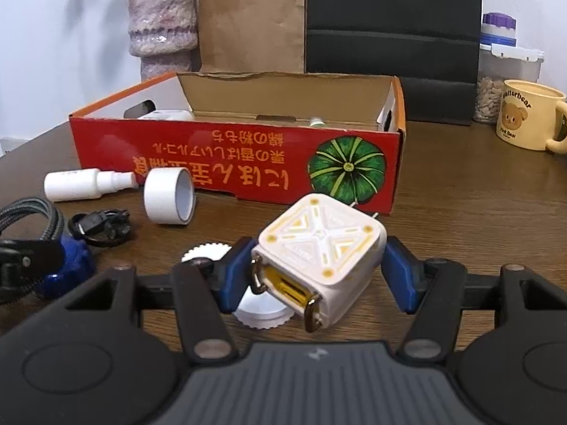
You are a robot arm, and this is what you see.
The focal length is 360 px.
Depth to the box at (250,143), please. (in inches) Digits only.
10.8

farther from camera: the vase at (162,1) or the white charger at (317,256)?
vase

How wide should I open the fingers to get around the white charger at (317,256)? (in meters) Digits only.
0.042

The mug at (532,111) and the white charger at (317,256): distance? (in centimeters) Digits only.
40.6

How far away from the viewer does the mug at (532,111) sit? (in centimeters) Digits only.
40.1

